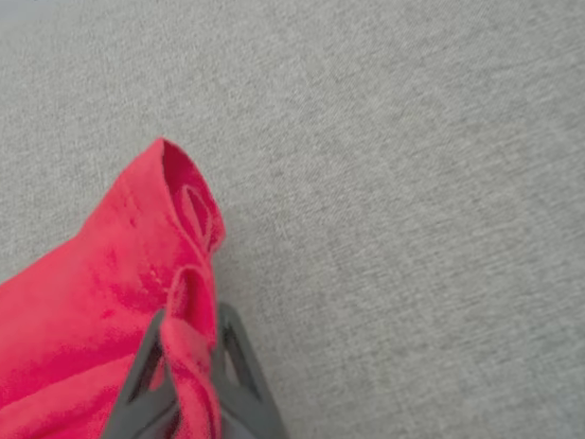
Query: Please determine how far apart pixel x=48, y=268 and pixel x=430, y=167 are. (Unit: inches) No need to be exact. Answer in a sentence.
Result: The vector from pixel x=48, y=268 to pixel x=430, y=167 has a length of 4 inches.
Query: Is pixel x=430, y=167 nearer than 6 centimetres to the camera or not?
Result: no
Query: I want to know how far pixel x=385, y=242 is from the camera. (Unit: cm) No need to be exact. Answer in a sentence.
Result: Pixel x=385, y=242 is at a depth of 14 centimetres.
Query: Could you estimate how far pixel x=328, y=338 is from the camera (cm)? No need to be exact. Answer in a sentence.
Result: Seen from the camera, pixel x=328, y=338 lies at a depth of 13 centimetres.
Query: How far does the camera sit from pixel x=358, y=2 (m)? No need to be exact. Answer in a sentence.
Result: In this image, the depth of pixel x=358, y=2 is roughly 0.20 metres.
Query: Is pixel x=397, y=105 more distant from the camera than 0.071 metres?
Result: yes
